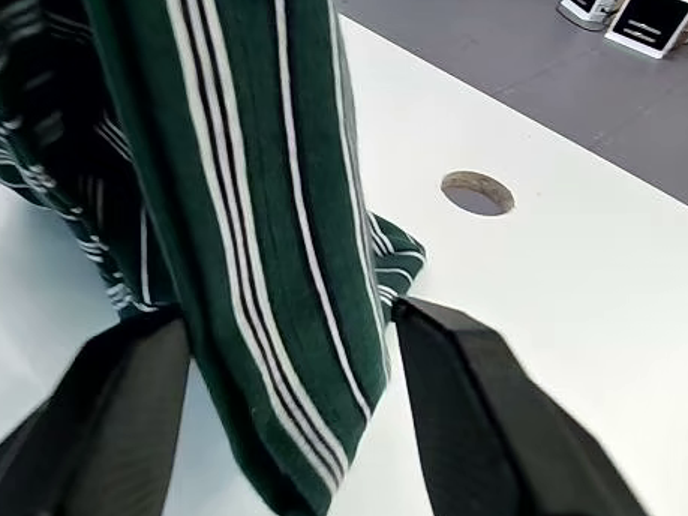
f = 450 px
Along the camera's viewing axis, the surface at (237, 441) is 4.4 inches out.
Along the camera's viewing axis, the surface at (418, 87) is 16.7 inches out.
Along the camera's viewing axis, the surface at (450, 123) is 15.5 inches out.
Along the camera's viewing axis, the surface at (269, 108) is 3.7 inches out.
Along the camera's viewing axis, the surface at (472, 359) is 2.8 inches out.
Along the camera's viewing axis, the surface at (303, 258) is 4.3 inches out.
